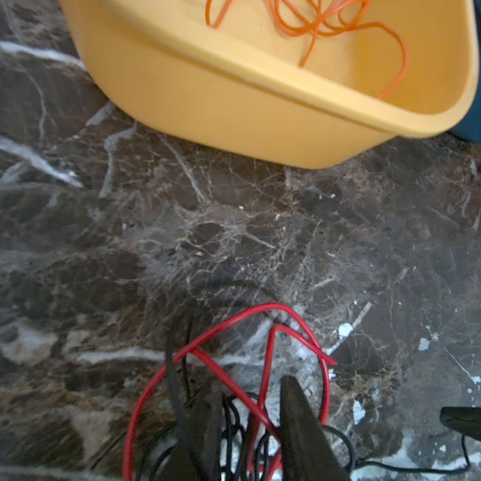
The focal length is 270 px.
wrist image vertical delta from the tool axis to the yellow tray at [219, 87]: 9.0 cm up
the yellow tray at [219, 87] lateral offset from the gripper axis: 0.8 cm left
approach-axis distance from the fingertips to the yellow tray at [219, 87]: 2.8 cm
